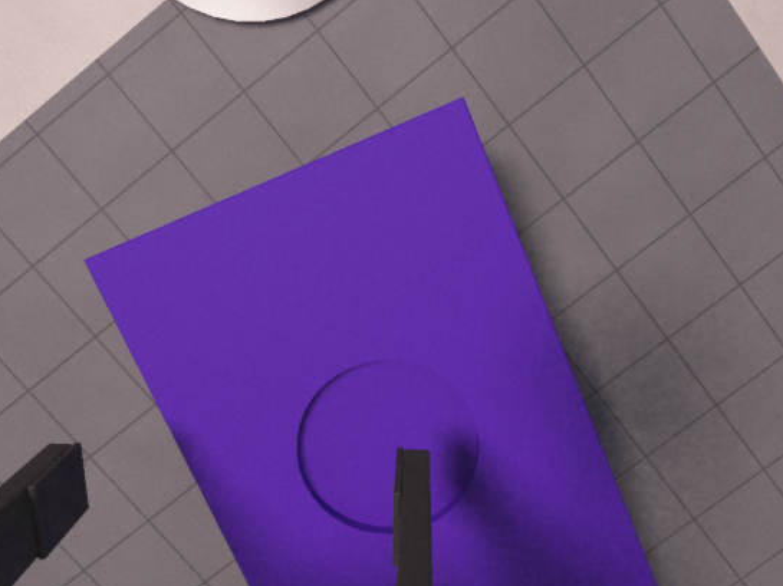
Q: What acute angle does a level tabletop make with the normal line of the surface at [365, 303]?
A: 90°
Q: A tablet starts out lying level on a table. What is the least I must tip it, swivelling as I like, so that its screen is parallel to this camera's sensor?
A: 10°
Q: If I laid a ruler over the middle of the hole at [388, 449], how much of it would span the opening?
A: 1.9 inches
